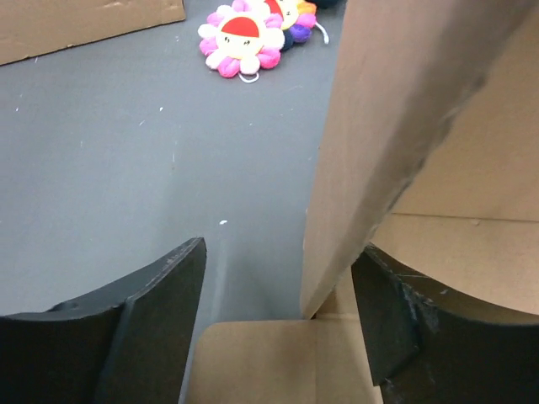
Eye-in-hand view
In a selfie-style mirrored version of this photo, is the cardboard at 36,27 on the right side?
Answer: yes
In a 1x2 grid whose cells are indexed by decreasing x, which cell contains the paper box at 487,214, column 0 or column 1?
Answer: column 0
